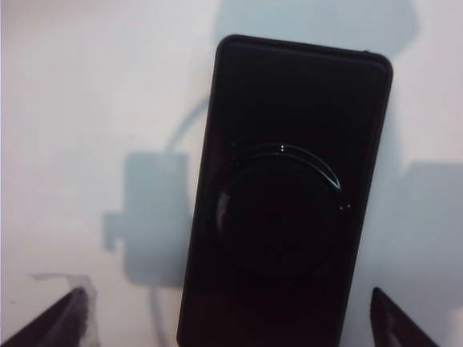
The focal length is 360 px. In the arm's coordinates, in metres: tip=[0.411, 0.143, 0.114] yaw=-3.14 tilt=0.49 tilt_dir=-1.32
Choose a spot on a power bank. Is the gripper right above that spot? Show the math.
Power bank: pixel (288, 187)
Going straight down, the gripper lands at: (258, 233)
Offset right in the image ≈ 0.012 m
Offset up in the image ≈ 0.020 m
Image right, in the arm's axes = (cos(yaw), sin(yaw)) = (cos(-3.14), sin(-3.14)) = (-1.000, -0.002)
Image up, in the arm's axes = (-sin(yaw), cos(yaw)) = (0.002, -1.000)
Move = offset right · image right + offset up · image up = 0.012 · (-1.000, -0.002) + 0.020 · (0.002, -1.000) = (-0.012, -0.020) m
Goal = tip + move = (0.411, 0.143) + (-0.012, -0.020) = (0.399, 0.123) m
Length of the move = √((-0.012)² + (-0.020)²) = 0.023 m
Lined up (within 0.02 m)? 0.023 ≥ 0.02, so no
